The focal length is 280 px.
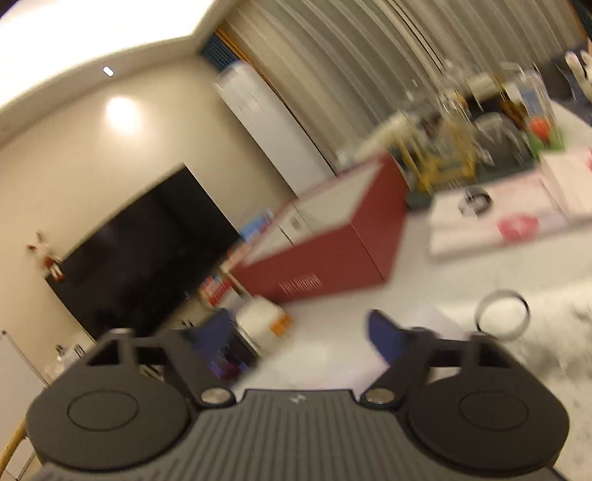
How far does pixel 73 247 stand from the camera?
1.23 meters

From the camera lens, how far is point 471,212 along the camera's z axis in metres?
0.31

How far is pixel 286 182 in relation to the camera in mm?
2216

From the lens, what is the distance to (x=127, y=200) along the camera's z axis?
1.52m

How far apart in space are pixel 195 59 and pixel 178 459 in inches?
116.86

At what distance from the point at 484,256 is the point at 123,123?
7.203ft

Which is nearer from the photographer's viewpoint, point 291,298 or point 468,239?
point 468,239

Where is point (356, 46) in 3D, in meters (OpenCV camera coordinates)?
(0.451, -1.630, 1.696)

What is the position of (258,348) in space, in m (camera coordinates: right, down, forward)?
(-0.060, 0.143, 0.396)

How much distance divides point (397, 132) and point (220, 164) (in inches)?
67.49

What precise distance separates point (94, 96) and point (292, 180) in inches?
70.97

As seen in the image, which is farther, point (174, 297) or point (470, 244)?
point (174, 297)

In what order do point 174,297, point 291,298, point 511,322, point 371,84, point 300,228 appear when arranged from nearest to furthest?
point 511,322, point 291,298, point 300,228, point 174,297, point 371,84

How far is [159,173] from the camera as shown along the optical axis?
5.561 ft

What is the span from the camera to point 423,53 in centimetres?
144.2

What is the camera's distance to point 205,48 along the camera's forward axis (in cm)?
204.5

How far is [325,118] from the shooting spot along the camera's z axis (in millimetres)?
2206

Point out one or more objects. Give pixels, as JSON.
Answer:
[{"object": "black ring", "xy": [501, 315]}]
